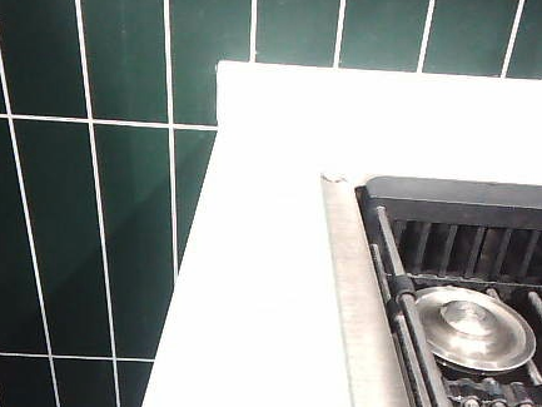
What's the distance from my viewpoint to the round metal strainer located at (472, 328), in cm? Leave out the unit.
36.6
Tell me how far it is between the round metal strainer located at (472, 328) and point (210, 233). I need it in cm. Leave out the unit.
18.0
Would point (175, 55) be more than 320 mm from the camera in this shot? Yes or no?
Yes
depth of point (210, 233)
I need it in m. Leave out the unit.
0.355
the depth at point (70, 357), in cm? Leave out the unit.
67.9
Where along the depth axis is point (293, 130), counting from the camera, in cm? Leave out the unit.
53.6
